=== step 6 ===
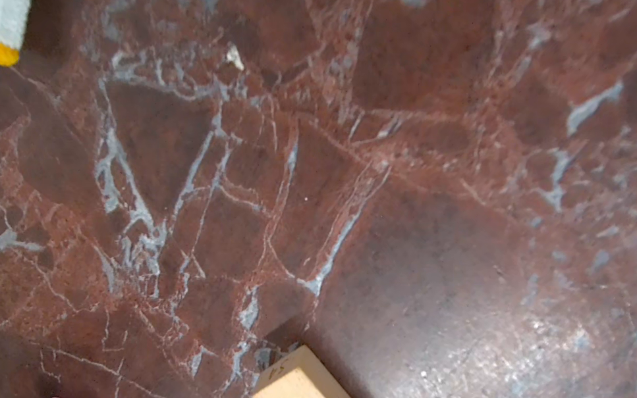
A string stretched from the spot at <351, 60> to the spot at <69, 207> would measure 12 cm.
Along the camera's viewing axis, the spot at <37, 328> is 19 cm out.
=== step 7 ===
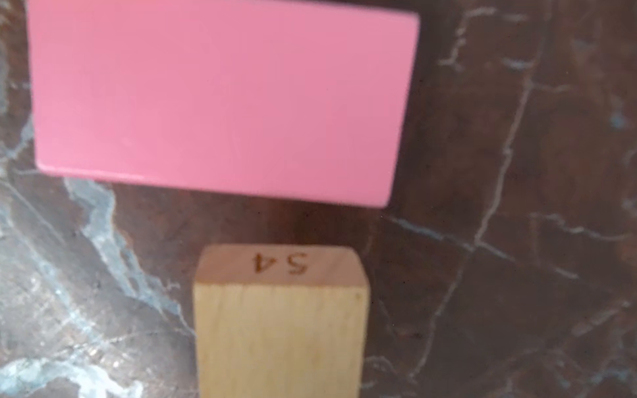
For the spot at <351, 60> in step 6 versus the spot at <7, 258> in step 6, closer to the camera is the spot at <351, 60> in step 6.
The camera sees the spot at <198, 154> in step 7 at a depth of 7 cm.
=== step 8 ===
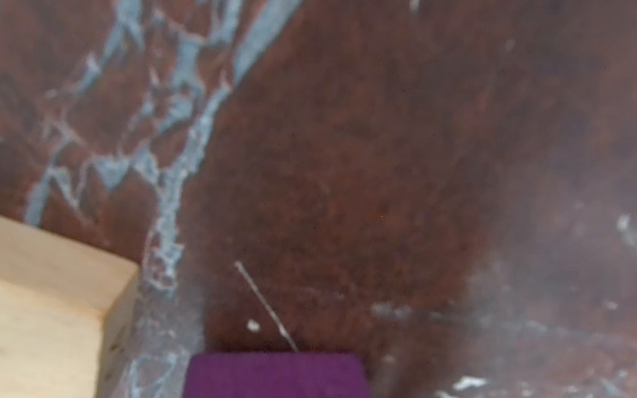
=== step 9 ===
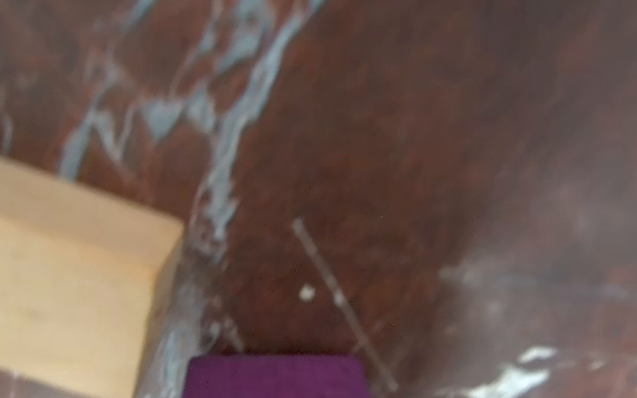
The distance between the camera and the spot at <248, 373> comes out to 7 cm.
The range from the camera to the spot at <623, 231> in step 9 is 7 cm.
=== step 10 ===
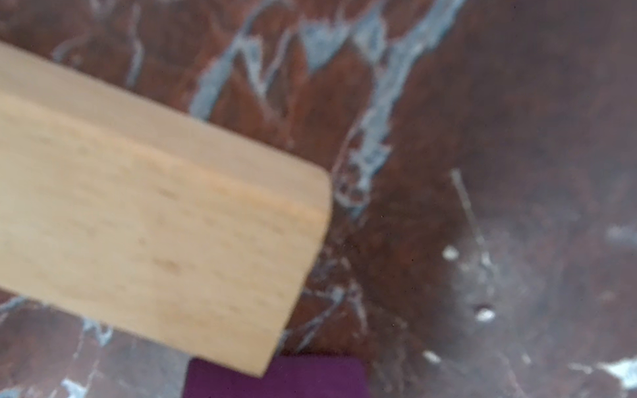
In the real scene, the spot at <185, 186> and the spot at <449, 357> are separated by 5 cm, point to point.
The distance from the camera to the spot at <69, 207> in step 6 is 17 cm.
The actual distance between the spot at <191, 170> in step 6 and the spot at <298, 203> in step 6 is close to 4 cm.
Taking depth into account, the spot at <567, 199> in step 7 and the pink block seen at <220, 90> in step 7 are 7 cm apart.
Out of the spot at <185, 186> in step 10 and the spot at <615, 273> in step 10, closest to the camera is the spot at <185, 186> in step 10.
